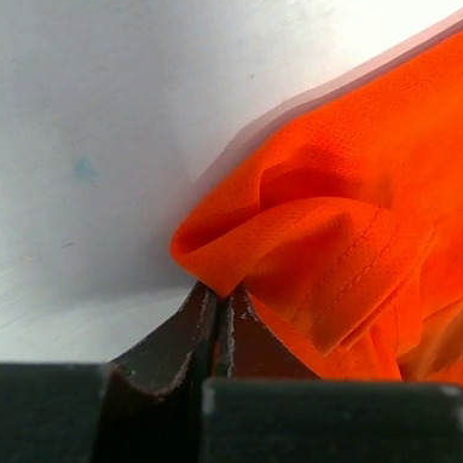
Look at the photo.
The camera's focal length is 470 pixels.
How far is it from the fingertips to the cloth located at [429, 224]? 3.1in
